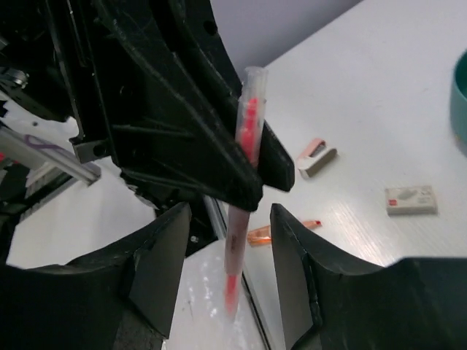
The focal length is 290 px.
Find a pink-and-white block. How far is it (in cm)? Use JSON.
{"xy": [317, 157], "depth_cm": 44.0}
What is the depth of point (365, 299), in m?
0.043
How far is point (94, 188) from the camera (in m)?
0.733
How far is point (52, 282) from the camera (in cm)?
4.4
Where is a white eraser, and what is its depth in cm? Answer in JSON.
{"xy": [411, 198], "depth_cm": 35.4}
